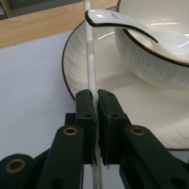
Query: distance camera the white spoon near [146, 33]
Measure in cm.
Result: 13.9 centimeters.
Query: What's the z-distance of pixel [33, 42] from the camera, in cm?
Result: 22.5 centimeters.
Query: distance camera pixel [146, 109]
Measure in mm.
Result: 171 millimeters.
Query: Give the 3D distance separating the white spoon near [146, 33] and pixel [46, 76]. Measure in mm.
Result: 117 millimeters.
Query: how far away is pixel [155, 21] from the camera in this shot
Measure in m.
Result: 0.175 meters.
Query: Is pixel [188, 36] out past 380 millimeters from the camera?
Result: No.
